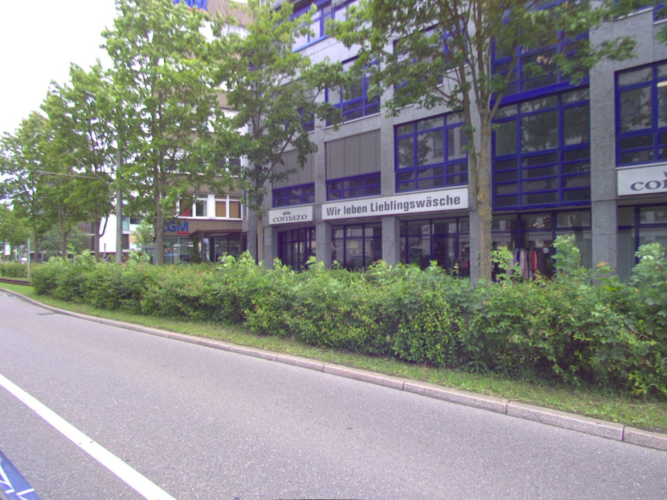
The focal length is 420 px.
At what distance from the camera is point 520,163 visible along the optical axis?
14.7m

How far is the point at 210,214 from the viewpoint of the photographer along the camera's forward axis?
32.0 metres

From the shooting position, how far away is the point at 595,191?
499 inches

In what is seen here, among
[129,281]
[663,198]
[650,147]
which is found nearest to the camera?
[129,281]

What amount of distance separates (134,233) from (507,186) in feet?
189

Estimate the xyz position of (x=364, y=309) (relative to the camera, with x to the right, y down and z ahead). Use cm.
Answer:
(44, 84, 602)

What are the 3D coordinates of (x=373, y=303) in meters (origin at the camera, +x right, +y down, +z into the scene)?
(0.57, 0.75, 5.96)

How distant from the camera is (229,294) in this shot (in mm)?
8293

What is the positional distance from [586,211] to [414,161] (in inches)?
278

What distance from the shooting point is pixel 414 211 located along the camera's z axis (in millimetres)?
16369

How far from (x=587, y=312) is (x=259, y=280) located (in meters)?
5.36

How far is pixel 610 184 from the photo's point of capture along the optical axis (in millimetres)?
12483

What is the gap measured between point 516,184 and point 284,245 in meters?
16.7

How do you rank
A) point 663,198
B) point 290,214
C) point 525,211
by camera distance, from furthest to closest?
point 290,214 > point 525,211 > point 663,198

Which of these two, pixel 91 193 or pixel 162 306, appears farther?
pixel 91 193

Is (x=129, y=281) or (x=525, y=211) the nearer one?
(x=129, y=281)

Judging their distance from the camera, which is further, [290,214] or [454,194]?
[290,214]

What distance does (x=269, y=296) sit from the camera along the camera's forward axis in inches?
314

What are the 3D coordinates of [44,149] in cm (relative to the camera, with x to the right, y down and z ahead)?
(-2061, -695, 2903)

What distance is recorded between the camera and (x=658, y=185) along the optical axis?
11638 mm

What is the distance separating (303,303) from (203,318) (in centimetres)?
308

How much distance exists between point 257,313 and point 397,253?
425 inches

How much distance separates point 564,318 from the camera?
4.49 m
